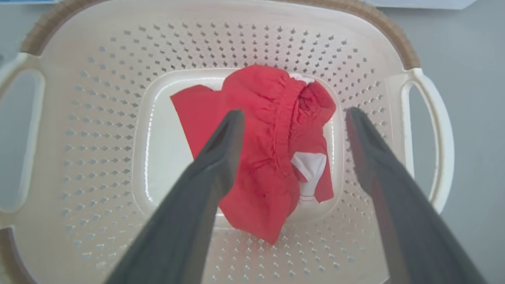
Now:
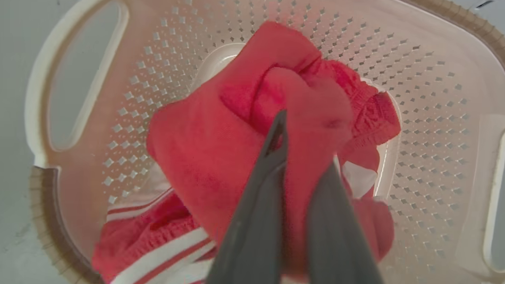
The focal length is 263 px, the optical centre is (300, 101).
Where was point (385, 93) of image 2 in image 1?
[315, 82]
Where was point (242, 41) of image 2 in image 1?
[174, 69]
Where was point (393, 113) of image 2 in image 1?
[328, 97]
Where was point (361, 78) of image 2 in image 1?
[291, 74]
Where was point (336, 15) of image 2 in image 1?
[239, 26]
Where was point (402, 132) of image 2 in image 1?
[342, 111]
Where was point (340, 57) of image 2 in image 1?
[266, 59]
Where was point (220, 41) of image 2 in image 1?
[153, 75]
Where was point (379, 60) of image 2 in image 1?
[299, 54]
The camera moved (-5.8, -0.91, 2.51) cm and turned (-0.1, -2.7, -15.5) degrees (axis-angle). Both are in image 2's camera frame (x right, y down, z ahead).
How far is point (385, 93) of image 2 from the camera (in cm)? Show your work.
Match in image 1: (315, 82)
Lens distortion: small
Without the rotation = (315, 82) rotated by (0.1, 2.7, 15.5) degrees = (332, 88)
Parallax in x = 332 − 385 = -53 px
Pixels from centre = 332 − 300 = 32 px
Depth = (focal length × move right − pixels from centre × move ahead) / parallax = (263 × (-5.8) − 32 × 2.51) / (-53) = (-1525.4 − 80.32) / (-53) = -1605.72 / (-53) = 30.3 cm
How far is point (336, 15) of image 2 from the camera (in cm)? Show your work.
Match in image 1: (239, 26)
Lens distortion: small
Without the rotation = (239, 26) rotated by (0.1, 2.7, 15.5) degrees = (274, 14)
Parallax in x = 274 − 336 = -62 px
Pixels from centre = 274 − 300 = -26 px
Depth = (focal length × move right − pixels from centre × move ahead) / parallax = (263 × (-5.8) − (-26) × 2.51) / (-62) = (-1525.4 − (-65.26)) / (-62) = -1460.14 / (-62) = 23.6 cm
